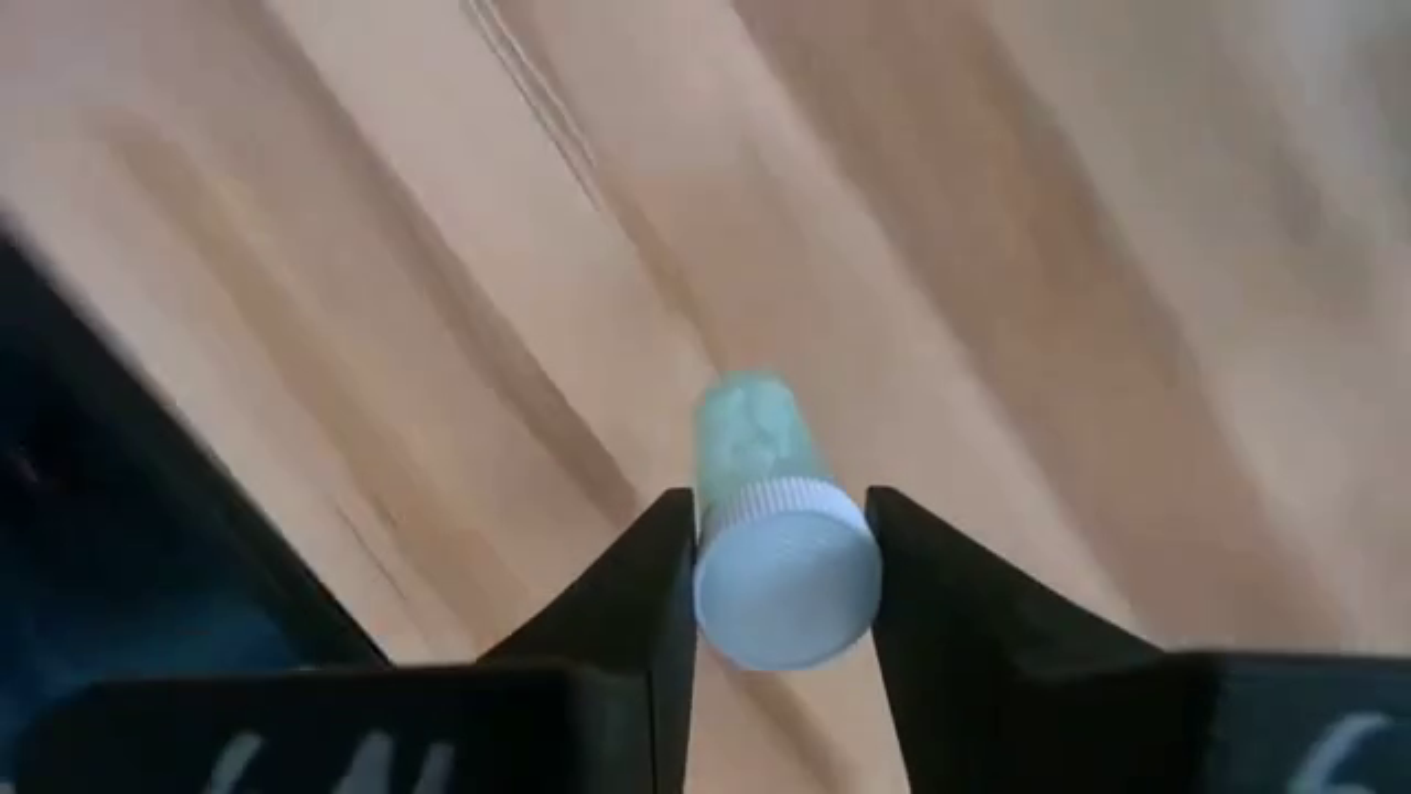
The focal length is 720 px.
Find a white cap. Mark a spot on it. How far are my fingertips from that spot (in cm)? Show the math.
Where the fingertips would meet: at (790, 521), depth ≈ 10.9 cm
White cap: at (790, 559), depth ≈ 8.7 cm
Forward = object depth - fingertip depth = 8.7 - 10.9 = -2.2 cm
Right of the fingertips ≈ -0.2 cm
Down from the fingertips ≈ 0.1 cm
Straight-line distance = √(forward² + right² + down²) = √((-2.2)² + (-0.2)² + 0.1²) = 2.2 cm
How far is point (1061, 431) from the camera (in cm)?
17.6
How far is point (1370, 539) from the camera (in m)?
0.174
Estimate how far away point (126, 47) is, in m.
0.179
